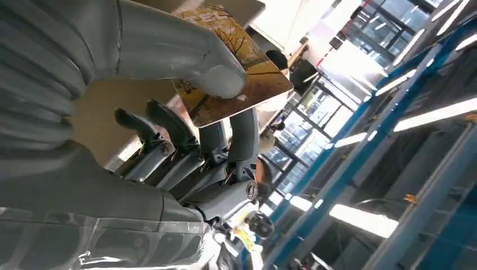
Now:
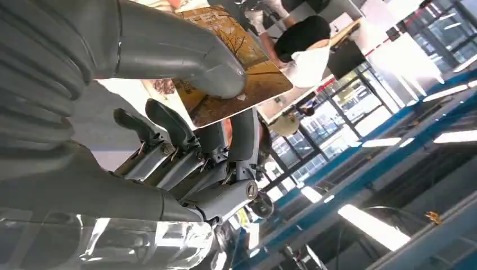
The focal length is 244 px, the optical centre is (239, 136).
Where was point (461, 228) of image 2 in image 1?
[434, 202]
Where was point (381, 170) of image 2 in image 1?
[357, 165]
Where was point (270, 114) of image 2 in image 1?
hidden
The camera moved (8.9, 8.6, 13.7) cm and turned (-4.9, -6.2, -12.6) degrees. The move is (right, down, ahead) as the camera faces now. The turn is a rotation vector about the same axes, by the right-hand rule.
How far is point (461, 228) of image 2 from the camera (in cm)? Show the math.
Match in image 1: (434, 202)
Lens distortion: small
Without the rotation = (434, 202) rotated by (4.9, 6.2, 12.6) degrees = (456, 232)
Disparity in x = 456 − 461 = -5 px, too small to triangulate
Estimated depth ≈ 176.9 cm
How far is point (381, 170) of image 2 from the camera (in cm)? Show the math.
Match in image 1: (357, 165)
Lens distortion: small
Without the rotation = (357, 165) rotated by (4.9, 6.2, 12.6) degrees = (382, 174)
Disparity in y = 174 − 170 = 4 px, too small to triangulate
Estimated depth ≈ 310.5 cm
